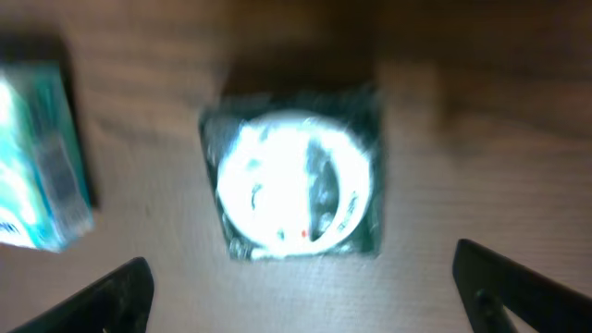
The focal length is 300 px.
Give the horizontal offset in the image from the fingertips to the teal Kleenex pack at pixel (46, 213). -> Maybe 10.1 centimetres to the left.
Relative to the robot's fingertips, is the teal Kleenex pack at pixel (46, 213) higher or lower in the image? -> The teal Kleenex pack at pixel (46, 213) is higher in the image.
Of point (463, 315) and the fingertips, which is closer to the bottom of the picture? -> Point (463, 315) is nearer the bottom of the picture than the fingertips.
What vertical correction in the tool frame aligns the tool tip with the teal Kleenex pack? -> I'd say 0.3 centimetres up.
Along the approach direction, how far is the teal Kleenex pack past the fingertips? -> Something like 3.0 centimetres.
